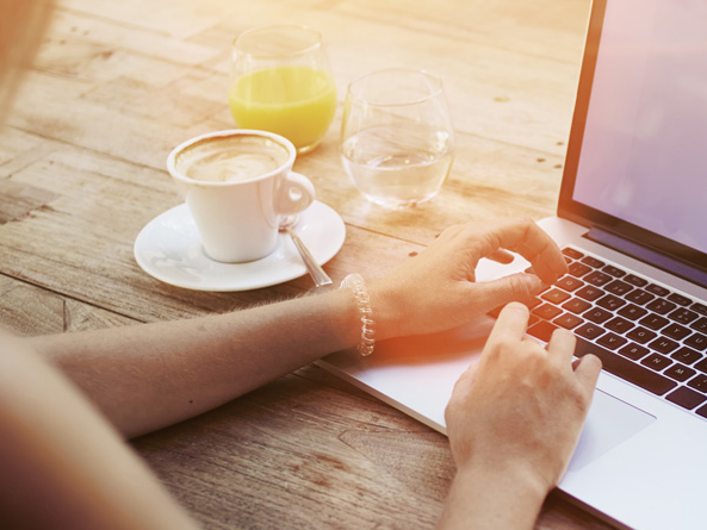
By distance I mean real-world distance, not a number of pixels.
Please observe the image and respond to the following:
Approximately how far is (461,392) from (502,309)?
135 mm

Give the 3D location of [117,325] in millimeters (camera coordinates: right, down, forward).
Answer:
(-203, 53, 919)

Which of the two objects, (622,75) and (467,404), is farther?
(622,75)

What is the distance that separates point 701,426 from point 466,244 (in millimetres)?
272

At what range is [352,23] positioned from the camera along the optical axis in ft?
4.90

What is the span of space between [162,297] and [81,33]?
27.3 inches

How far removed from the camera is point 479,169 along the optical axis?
115 centimetres

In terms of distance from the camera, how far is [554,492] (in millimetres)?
702

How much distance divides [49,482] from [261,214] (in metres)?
0.53

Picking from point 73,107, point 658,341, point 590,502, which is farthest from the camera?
point 73,107

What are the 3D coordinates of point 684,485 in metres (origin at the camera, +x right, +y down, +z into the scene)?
(0.23, 0.15, 0.68)

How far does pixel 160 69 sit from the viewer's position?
1.40 metres

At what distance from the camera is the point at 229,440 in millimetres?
792

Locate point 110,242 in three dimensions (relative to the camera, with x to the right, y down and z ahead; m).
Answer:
(-0.24, -0.02, 1.05)

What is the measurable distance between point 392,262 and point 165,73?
1.83ft

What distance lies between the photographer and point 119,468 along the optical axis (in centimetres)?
48

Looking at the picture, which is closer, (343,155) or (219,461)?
(219,461)

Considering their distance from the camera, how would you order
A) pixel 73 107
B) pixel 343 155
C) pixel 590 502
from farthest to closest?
pixel 73 107
pixel 343 155
pixel 590 502

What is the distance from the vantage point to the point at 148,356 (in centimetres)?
82

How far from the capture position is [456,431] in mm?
739

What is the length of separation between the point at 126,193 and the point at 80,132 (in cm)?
17

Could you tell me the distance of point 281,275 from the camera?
959 millimetres

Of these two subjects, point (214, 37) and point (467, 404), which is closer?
point (467, 404)
